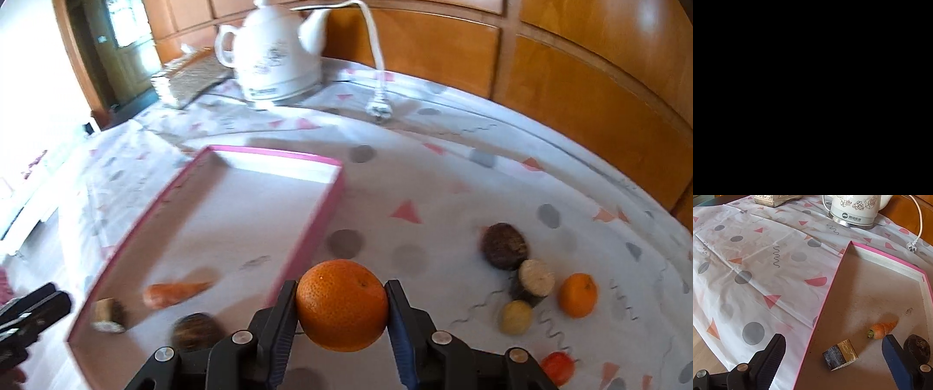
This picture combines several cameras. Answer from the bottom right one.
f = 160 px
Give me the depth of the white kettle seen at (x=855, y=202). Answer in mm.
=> Approximately 367 millimetres.
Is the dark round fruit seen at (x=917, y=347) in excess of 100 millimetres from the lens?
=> yes
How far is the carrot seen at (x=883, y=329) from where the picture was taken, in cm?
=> It's 18.0 centimetres away.
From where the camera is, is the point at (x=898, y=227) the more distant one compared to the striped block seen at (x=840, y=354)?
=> yes
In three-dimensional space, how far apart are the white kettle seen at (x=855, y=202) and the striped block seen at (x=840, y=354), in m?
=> roughly 0.391 metres
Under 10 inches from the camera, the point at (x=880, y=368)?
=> yes
